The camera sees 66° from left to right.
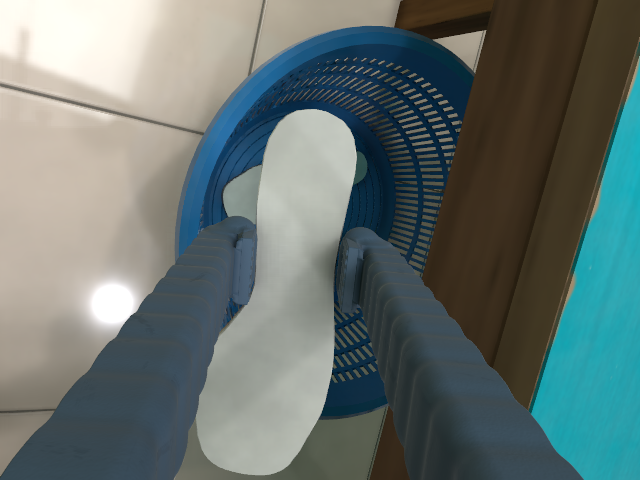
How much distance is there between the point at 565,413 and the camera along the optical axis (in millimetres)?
283

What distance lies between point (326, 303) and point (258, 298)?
43mm

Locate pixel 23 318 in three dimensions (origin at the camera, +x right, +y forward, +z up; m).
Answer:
(-0.372, 0.619, -0.099)

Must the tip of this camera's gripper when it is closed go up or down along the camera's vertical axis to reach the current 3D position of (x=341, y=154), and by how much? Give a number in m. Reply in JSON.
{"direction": "up", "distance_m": 0.065}

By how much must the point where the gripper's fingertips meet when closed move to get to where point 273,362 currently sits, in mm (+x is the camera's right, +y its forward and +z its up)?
(-16, 17, -66)

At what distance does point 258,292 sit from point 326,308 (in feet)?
0.145

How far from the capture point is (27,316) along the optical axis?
62.1 centimetres

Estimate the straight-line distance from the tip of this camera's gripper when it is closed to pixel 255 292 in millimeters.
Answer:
33

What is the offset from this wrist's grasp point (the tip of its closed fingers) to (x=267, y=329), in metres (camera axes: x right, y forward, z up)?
(-0.020, 0.012, -0.043)

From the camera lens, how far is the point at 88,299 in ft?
2.136

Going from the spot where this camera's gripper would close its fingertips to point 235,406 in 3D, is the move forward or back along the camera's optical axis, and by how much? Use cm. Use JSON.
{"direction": "forward", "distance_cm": 2.2}

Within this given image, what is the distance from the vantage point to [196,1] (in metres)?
0.632

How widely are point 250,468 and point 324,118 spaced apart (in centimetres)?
23.6

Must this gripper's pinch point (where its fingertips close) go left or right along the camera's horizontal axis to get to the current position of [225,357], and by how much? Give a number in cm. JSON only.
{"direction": "left", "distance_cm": 4.7}

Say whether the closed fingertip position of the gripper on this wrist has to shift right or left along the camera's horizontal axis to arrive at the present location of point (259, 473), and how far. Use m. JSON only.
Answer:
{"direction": "left", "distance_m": 0.027}

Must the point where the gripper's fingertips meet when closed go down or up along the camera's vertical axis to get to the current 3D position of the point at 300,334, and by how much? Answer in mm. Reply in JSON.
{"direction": "down", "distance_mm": 47}

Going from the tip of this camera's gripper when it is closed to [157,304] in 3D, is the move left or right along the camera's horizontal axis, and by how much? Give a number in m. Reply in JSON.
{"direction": "left", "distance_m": 0.038}

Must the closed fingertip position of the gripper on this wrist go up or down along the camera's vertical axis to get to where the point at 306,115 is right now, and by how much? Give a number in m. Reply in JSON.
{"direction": "up", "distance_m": 0.087}

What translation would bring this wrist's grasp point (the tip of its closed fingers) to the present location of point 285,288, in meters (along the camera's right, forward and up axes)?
(-0.008, 0.008, -0.017)

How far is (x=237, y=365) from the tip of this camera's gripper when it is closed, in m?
0.080
